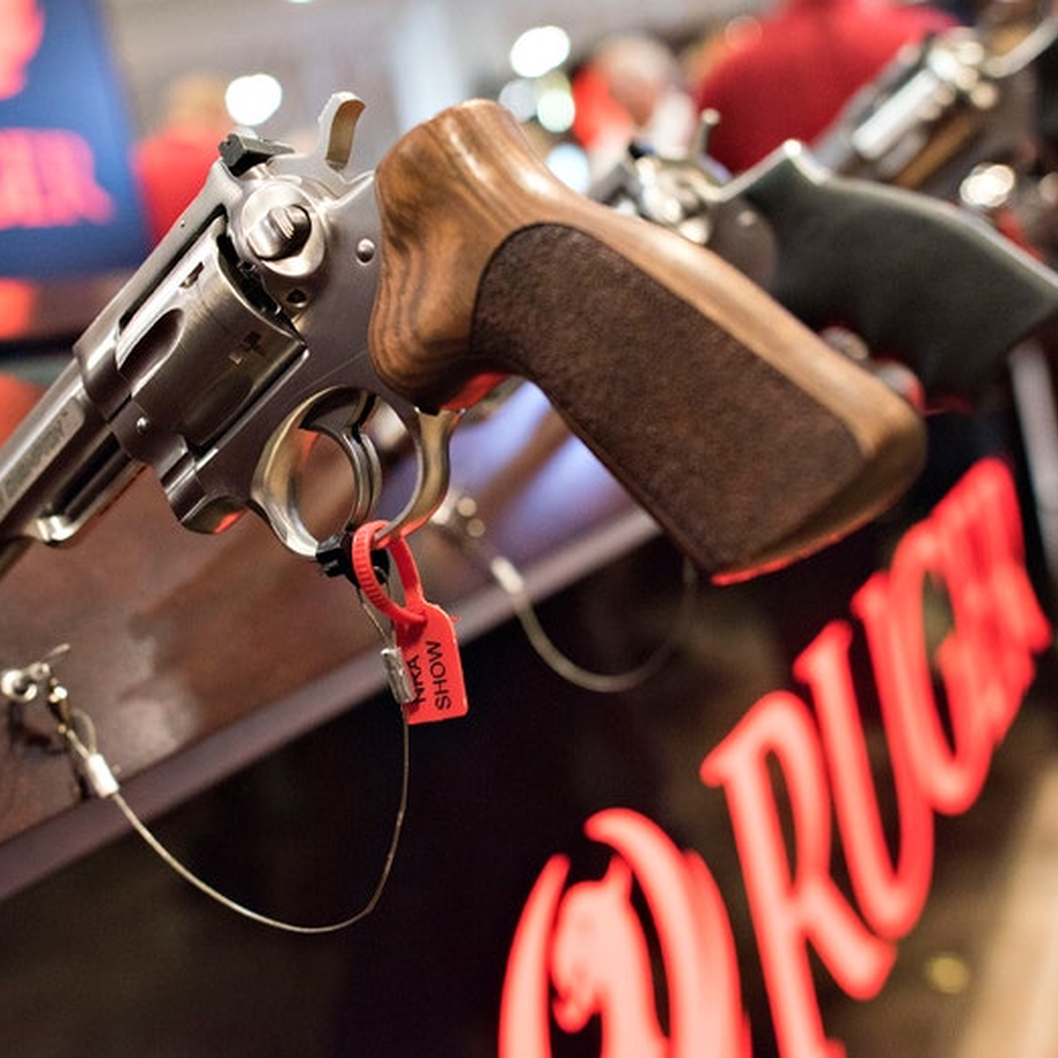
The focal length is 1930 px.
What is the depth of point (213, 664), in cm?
52.9
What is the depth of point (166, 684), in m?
0.51
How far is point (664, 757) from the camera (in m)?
0.64
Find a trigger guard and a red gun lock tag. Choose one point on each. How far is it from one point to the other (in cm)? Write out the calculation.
Trigger guard: pixel (365, 472), depth: about 42.9 cm
Red gun lock tag: pixel (415, 632), depth: about 43.4 cm
Offset in the image plane: about 3.7 cm
Depth offset = 43.4 - 42.9 = 0.5 cm
Straight-line distance = sqrt(offset in the image plane^2 + depth offset^2) = sqrt(3.7^2 + 0.5^2) = 3.7 cm
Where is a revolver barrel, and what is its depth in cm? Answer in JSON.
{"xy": [29, 492], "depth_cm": 47.6}
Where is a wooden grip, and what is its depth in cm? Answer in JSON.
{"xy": [630, 348], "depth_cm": 38.3}
